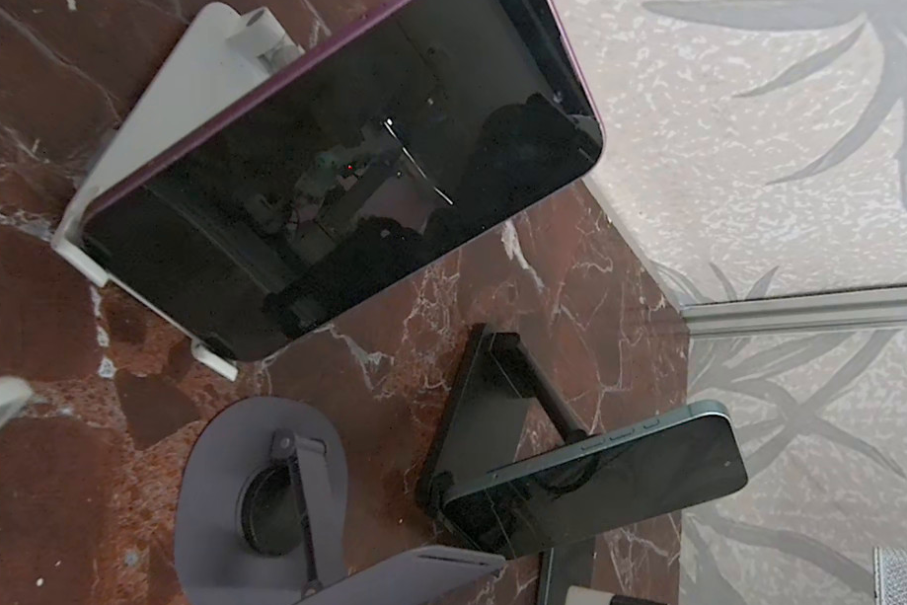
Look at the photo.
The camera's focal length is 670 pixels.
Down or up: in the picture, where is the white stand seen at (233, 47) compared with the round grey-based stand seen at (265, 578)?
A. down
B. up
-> B.
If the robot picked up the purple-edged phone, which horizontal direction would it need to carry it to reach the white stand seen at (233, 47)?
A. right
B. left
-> B.
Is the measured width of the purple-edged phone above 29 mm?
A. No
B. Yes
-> B.
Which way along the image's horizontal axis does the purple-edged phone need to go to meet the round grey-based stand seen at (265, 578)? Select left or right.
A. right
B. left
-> B.
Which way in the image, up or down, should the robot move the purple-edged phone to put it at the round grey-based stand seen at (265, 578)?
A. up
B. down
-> B.
